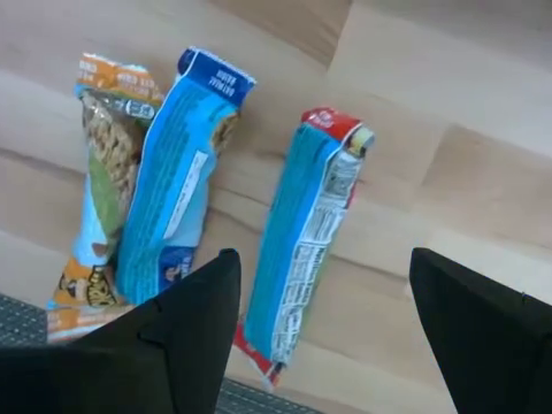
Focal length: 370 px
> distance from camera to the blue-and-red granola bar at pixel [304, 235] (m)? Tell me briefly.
Around 0.154 m.
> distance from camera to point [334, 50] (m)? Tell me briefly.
Around 0.150 m.
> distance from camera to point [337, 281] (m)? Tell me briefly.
Around 0.186 m.
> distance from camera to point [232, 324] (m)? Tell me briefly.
Around 0.095 m.
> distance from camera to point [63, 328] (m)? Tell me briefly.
Around 0.195 m.
